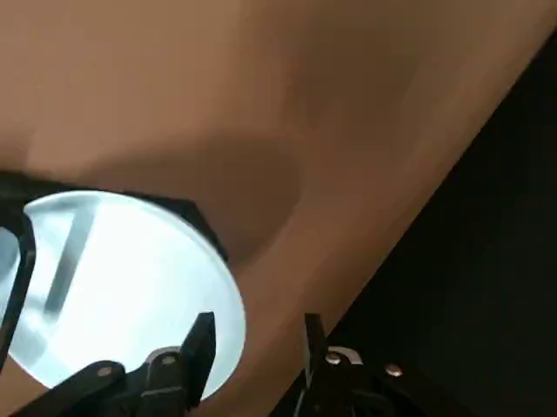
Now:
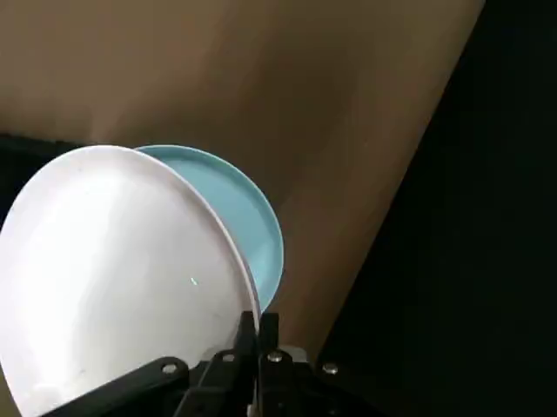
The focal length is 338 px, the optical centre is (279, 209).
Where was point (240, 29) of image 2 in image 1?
[236, 44]
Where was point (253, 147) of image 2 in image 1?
[242, 179]
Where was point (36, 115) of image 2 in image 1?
out of view
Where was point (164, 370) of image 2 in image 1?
on the gripper
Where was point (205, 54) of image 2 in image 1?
[187, 73]
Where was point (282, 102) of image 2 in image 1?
[283, 131]
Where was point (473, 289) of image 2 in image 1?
[475, 355]
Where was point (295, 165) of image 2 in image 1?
[293, 198]
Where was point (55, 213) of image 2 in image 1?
out of view
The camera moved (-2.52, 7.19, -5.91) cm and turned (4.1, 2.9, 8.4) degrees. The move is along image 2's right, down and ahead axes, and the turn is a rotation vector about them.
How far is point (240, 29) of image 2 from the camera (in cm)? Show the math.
Same point in image 1: (236, 44)
Lens distortion: small
Without the rotation = (236, 44) rotated by (-4.1, -2.9, -8.4) degrees = (199, 81)
Disparity in y = 81 - 29 = 52 px
Pixels from centre = 81 - 209 = -128 px
Depth = (focal length · move down - pixels from centre · move ahead) / disparity = (338 · 7.19 - (-128) · (-5.91)) / 52 = (2430.22 - 756.48) / 52 = 1673.74 / 52 = 32.2 cm
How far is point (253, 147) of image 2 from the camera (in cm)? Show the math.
Same point in image 1: (242, 179)
Lens distortion: small
Without the rotation = (242, 179) rotated by (-4.1, -2.9, -8.4) degrees = (223, 210)
Disparity in y = 210 - 147 = 63 px
Pixels from centre = 210 - 209 = 1 px
Depth = (focal length · move down - pixels from centre · move ahead) / disparity = (338 · 7.19 - 1 · (-5.91)) / 63 = (2430.22 - (-5.91)) / 63 = 2436.13 / 63 = 38.7 cm
